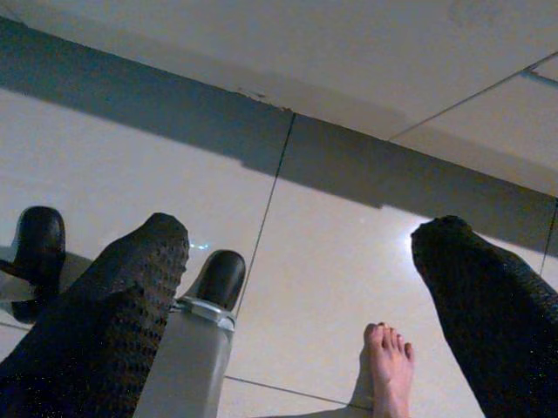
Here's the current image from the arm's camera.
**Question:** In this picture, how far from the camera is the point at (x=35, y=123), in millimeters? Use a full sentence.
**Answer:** The camera sees the point at (x=35, y=123) at a depth of 587 mm.

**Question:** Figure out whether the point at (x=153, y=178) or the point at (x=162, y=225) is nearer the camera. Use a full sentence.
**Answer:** Of the point at (x=162, y=225) and the point at (x=153, y=178), the shallower in depth is the point at (x=162, y=225).

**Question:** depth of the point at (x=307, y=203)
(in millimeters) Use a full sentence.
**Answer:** The point at (x=307, y=203) sits 639 mm from the camera.

